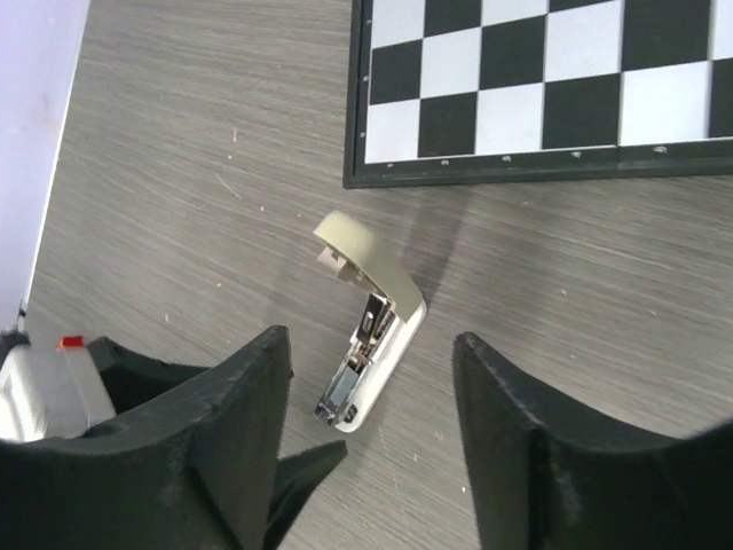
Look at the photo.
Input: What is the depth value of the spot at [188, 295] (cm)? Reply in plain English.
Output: Around 41.6 cm.
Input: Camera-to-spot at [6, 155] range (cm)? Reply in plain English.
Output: 54.4 cm.
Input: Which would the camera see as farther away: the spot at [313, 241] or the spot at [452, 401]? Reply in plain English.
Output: It would be the spot at [313, 241].
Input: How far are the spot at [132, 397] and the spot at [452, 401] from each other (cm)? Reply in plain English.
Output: I'd say 17.4 cm.
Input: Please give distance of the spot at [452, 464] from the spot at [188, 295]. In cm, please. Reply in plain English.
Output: Close to 25.3 cm.
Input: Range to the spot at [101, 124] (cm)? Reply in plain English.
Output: The camera is 48.3 cm from the spot at [101, 124].
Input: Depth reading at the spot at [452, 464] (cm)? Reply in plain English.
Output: 29.4 cm from the camera.
